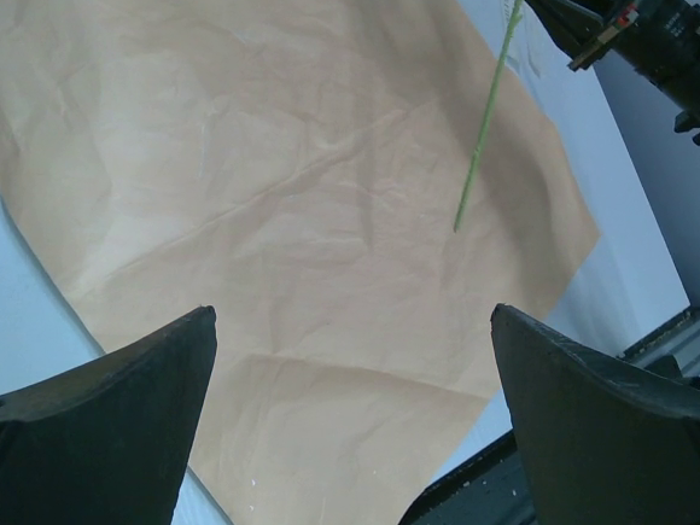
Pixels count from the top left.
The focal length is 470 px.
Question: I need to know if the point at x=451, y=448 is closer than 20 cm to the camera.
Answer: no

Question: The point at x=634, y=251 from the point at x=171, y=486, distance?
Answer: 69.6 cm

Question: what depth is the point at x=413, y=149 at
Answer: 47.1 cm

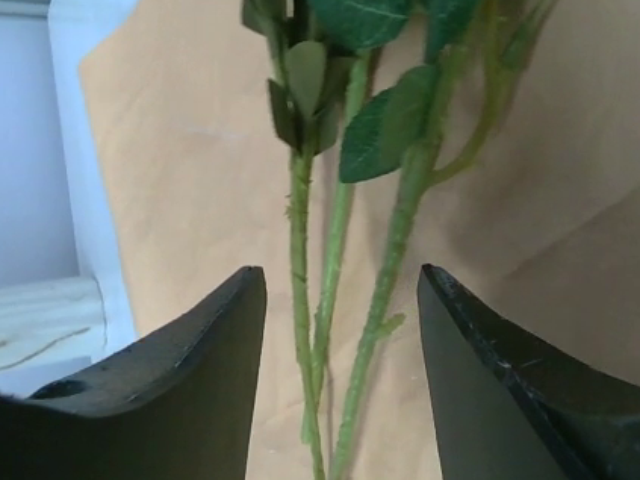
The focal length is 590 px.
Question: I need to know if the point at x=422, y=318 is closer than 11 cm to the camera.
Answer: no

Question: The point at x=636, y=342 from the point at x=584, y=50, distance?
Answer: 5.9 cm

Question: what depth is the point at x=636, y=342 at
Answer: 11.4 cm

